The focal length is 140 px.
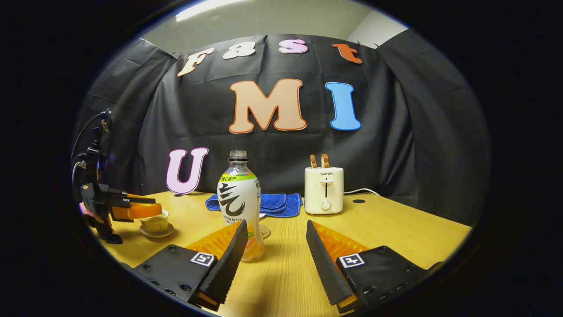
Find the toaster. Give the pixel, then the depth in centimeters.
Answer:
(324,190), 38.9 centimeters

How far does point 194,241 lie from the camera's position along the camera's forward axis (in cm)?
21.7

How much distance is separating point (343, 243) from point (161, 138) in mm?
1148

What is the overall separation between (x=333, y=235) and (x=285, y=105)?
65.8 cm

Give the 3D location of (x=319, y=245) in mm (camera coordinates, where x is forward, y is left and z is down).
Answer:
(94, -30, 76)

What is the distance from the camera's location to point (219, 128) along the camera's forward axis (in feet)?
2.233

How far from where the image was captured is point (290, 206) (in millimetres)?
495

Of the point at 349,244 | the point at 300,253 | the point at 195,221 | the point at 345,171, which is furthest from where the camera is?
the point at 345,171

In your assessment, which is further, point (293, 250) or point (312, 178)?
point (312, 178)

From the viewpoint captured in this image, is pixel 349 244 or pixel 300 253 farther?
pixel 300 253

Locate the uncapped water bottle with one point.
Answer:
[239,204]

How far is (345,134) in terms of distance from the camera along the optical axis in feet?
1.992

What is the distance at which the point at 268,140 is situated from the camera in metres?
0.653

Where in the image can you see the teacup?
(155, 224)

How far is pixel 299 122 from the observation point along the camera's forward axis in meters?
0.632

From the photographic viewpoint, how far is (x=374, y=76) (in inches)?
22.07

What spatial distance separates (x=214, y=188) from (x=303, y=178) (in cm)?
47.3

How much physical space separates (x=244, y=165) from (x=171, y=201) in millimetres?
565

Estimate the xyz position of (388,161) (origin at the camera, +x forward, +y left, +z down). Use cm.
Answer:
(55.3, -51.7, -0.6)

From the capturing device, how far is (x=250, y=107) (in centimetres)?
65.4
